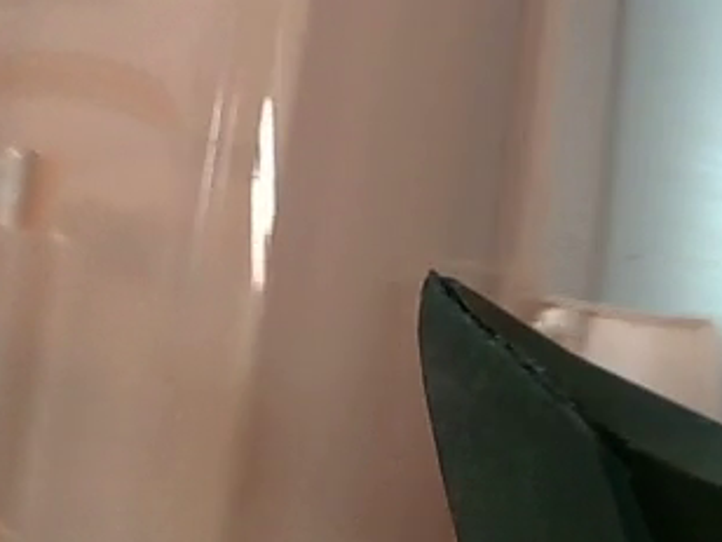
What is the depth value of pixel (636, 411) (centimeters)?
Somewhere near 9.6 centimeters.
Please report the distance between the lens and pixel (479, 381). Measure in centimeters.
12.3 centimeters.
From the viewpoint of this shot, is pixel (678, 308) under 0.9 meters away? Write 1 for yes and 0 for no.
1
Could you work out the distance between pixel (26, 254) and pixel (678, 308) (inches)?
Close to 9.4 inches.
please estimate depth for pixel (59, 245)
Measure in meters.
About 0.233 meters.
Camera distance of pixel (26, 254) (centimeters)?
Maybe 23.7 centimeters.
